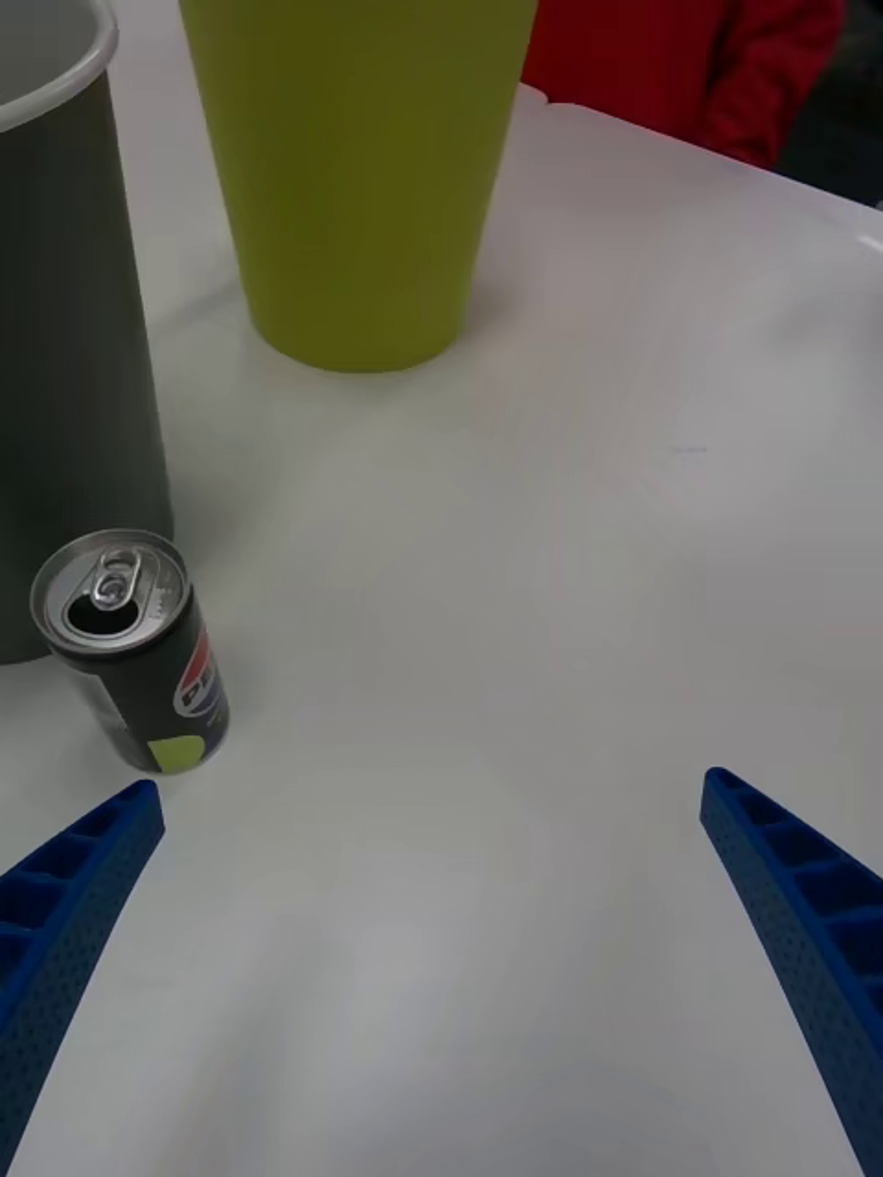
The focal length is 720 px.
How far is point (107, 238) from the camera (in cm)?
24.5
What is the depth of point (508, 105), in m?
0.391
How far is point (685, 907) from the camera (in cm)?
30.7
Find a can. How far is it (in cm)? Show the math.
Position in the image: (133, 628)
Edge pixels: (75, 674), (205, 628)
Span in the image = sqrt((205 - 75)^2 + (674 - 628)^2) = 138 px
Physical span ≈ 4.6 cm
Distance from the camera = focal length * physical span / span in the image = 720 * 4.6 / 138 = 24.0 cm
